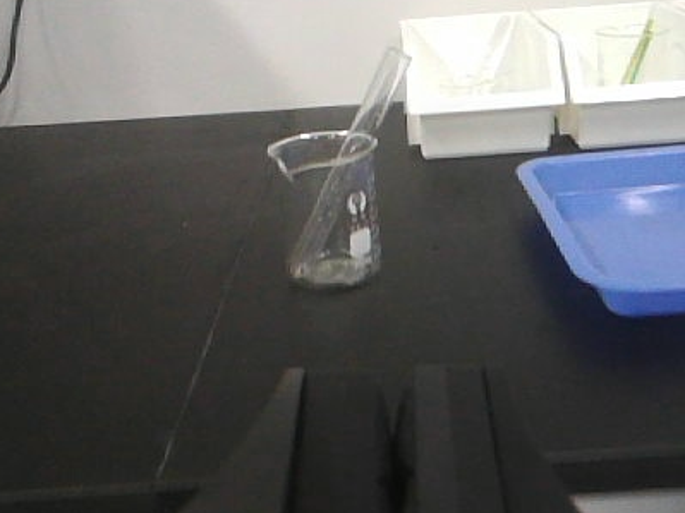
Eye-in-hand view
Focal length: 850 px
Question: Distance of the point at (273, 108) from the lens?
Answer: The distance from the camera to the point at (273, 108) is 1119 mm.

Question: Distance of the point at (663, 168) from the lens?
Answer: The distance from the camera to the point at (663, 168) is 715 mm.

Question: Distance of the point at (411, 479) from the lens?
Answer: The distance from the camera to the point at (411, 479) is 92 mm.

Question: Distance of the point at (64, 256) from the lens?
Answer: The distance from the camera to the point at (64, 256) is 714 mm.

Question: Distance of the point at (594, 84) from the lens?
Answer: The distance from the camera to the point at (594, 84) is 910 mm.

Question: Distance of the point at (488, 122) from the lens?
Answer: The distance from the camera to the point at (488, 122) is 837 mm.

